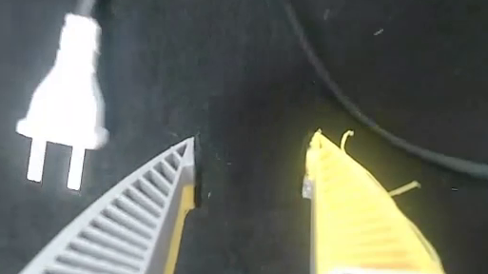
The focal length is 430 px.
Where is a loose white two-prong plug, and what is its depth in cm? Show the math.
Location: (64, 101)
Edges: (36, 87), (103, 118)
Apparent span = sqrt((103 - 36)**2 + (118 - 87)**2) = 74 px
True span ~ 2.2 cm
Depth = focal length * true span / apparent span = 430 * 2.2 / 74 = 12.8 cm
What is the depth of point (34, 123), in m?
0.13
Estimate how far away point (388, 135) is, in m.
0.15
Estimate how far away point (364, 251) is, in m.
0.08
